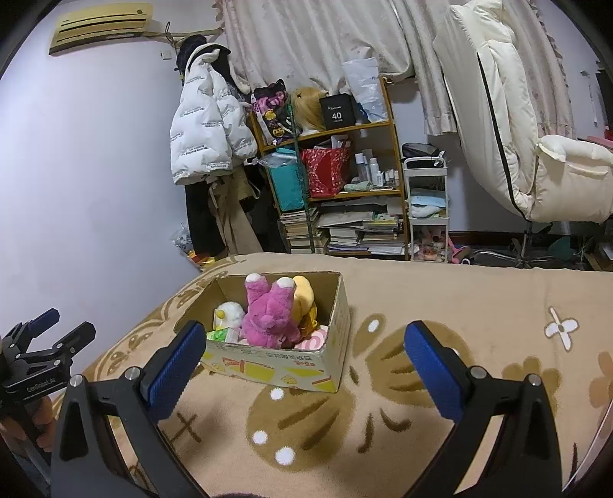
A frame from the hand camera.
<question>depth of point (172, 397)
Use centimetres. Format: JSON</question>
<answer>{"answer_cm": 6.8}</answer>
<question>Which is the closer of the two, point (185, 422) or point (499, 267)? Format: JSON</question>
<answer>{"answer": "point (185, 422)"}</answer>
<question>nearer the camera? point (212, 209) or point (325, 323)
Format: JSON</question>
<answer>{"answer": "point (325, 323)"}</answer>
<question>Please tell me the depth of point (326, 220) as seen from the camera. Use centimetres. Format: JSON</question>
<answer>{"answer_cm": 127.5}</answer>
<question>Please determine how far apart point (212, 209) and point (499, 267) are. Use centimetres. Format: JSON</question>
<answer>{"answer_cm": 130.4}</answer>
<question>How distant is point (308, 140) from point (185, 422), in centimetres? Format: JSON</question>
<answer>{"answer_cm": 119.9}</answer>
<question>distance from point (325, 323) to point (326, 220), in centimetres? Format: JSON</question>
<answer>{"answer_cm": 92.1}</answer>
